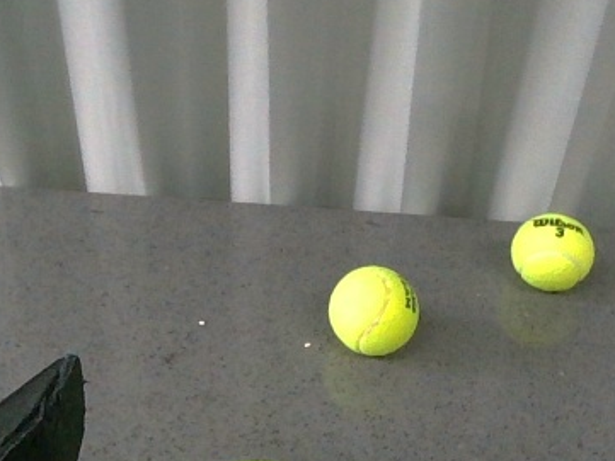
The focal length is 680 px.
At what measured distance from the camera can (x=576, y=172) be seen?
69.4 cm

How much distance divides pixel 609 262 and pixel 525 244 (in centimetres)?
12.4

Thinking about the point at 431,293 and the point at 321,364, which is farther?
the point at 431,293

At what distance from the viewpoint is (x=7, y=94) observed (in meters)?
0.69

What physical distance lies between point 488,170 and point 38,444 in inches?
26.55

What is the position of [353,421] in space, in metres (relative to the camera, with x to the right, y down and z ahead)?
(0.031, 0.129, 0.457)

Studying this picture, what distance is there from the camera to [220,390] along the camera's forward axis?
475 mm

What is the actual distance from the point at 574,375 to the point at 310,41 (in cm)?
37.2

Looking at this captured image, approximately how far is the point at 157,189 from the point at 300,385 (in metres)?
0.34

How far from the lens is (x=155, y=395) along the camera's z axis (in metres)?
0.47

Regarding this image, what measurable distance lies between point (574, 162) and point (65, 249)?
1.645ft

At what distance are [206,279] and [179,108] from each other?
20.6cm

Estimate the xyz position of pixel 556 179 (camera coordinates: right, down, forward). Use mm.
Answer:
(249, -51, 686)

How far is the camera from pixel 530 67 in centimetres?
64.5

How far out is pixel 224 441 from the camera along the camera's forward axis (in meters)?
0.43

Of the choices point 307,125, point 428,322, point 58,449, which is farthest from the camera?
point 307,125

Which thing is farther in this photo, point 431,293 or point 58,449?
point 431,293

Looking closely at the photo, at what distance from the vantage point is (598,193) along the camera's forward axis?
71.8cm

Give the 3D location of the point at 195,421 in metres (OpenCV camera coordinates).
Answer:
(-0.075, 0.127, 0.448)

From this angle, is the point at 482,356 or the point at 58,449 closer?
the point at 58,449

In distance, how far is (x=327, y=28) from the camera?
2.100ft

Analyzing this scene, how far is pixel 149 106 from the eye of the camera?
68.3 centimetres

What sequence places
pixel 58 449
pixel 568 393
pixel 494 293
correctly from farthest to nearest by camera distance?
pixel 494 293
pixel 568 393
pixel 58 449
